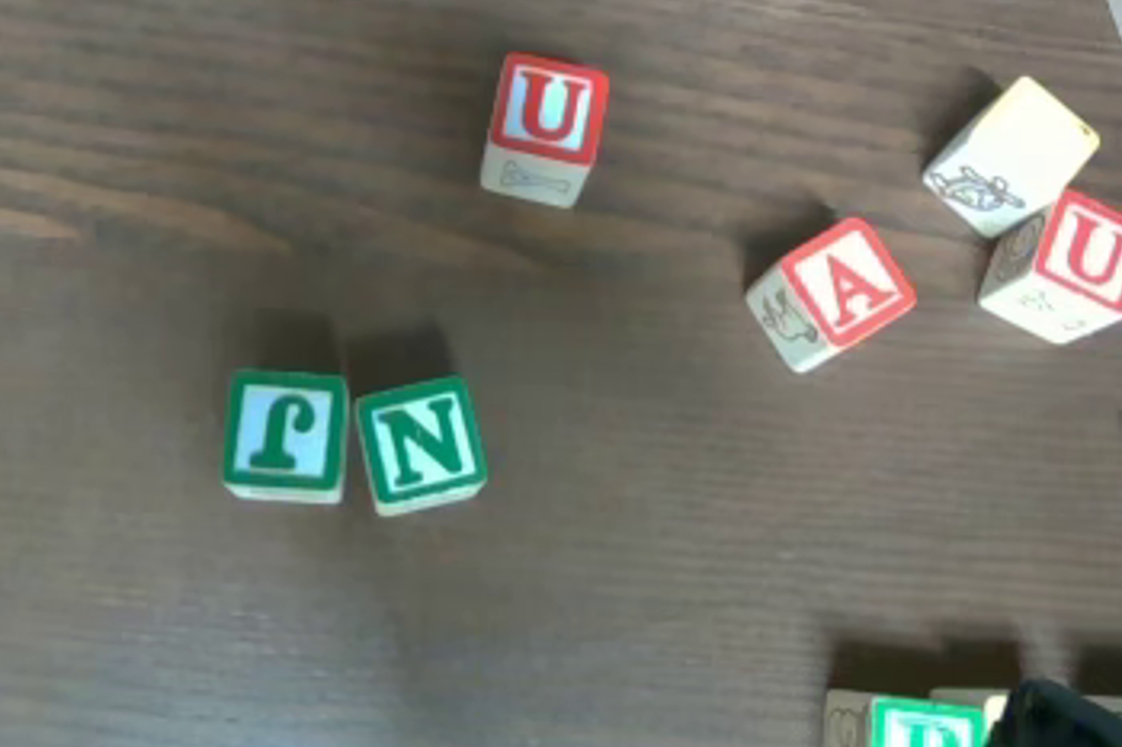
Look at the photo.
- In 'from the camera, the red-lettered cube located at (828,296) is on the ___ of the green-lettered cube located at (286,405)', which option is correct, left or right?
A. left
B. right
- B. right
- Which arrow key, left or right, moves a cursor on this image from the green-lettered cube located at (286,405) toward the red-lettered cube located at (828,296)?
A. right
B. left
- A. right
